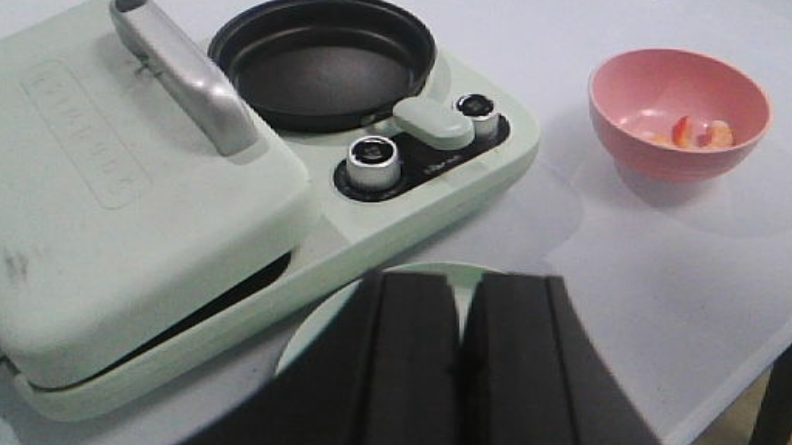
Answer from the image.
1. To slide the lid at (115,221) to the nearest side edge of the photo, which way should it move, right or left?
left
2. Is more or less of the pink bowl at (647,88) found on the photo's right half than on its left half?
more
